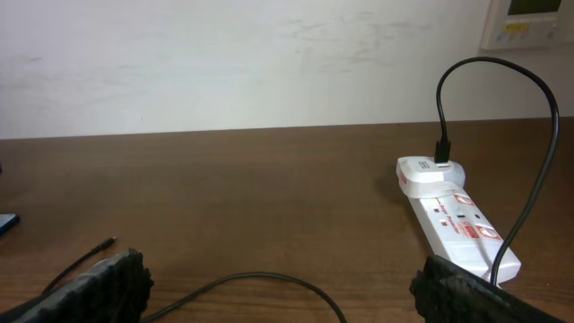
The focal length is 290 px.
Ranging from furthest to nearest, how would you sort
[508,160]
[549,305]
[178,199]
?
[508,160], [178,199], [549,305]

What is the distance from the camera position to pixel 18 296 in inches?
11.62

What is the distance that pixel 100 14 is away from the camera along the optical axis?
538mm

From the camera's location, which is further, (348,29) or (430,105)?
(430,105)

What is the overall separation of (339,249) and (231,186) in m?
0.198

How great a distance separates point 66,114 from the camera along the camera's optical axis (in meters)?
0.642

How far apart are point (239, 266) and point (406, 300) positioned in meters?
0.169

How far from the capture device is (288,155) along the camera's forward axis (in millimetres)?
523

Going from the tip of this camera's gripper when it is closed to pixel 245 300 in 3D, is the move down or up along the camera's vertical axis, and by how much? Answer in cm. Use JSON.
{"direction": "down", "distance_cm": 9.8}

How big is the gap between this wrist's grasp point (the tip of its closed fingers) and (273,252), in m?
0.242

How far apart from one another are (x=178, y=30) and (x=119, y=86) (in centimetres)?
18.0

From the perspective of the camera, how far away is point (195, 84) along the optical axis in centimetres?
59.7

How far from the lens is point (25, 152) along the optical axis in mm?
604

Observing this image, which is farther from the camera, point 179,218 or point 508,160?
point 508,160

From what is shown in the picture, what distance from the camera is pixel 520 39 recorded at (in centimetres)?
51.4

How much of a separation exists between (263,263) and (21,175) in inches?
19.84

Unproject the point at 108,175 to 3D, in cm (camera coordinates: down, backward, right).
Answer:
(2.6, -50.1, -30.4)

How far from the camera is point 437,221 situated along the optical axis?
31.6 cm

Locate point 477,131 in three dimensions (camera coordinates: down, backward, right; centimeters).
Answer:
(-5.7, -56.4, 37.7)

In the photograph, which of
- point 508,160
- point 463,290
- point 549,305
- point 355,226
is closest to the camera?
point 463,290

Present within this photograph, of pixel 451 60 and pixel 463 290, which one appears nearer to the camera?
pixel 463 290

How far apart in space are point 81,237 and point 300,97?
0.438 m

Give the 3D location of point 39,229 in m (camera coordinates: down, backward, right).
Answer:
(0.092, -0.387, -0.328)

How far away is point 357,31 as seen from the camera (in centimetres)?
53.3

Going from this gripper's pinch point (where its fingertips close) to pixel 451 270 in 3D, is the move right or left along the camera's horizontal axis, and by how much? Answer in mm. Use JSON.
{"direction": "right", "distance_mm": 46}

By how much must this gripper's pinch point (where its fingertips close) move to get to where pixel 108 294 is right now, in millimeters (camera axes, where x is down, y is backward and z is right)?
(0, 19, -46)

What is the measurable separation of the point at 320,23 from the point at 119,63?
40.4cm
